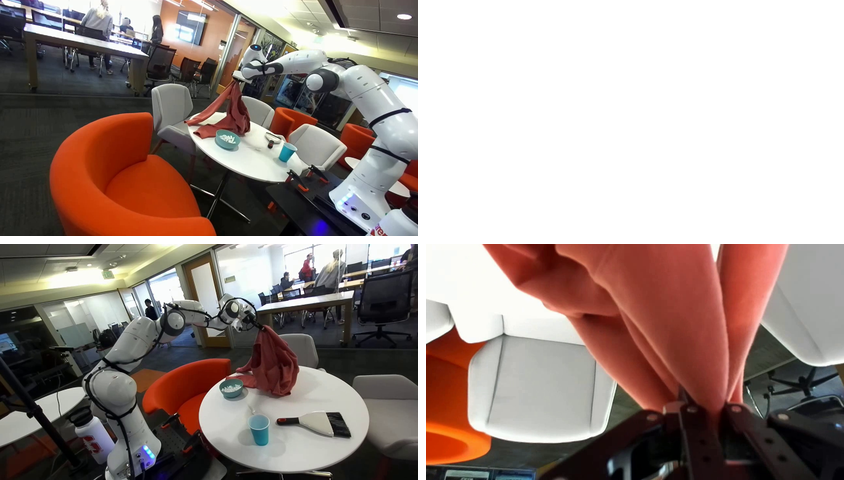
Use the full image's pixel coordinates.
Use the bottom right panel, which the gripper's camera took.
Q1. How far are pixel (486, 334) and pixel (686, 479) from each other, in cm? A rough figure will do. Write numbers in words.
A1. one hundred eighteen centimetres

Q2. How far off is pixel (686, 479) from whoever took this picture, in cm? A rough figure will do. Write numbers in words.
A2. nine centimetres

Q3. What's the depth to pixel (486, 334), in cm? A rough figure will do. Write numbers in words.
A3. one hundred ten centimetres

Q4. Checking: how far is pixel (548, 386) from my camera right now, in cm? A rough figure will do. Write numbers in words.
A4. one hundred twenty-four centimetres

